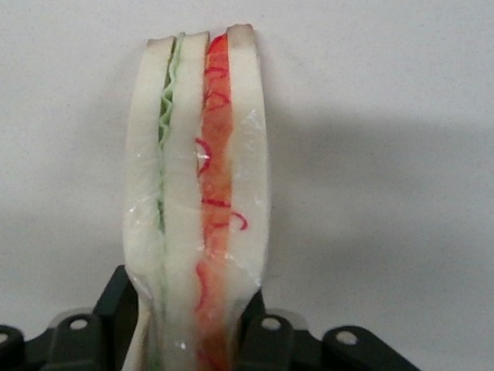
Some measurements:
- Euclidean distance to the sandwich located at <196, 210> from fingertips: 0.044 m
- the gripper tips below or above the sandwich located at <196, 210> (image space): below
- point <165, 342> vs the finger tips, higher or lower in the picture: lower
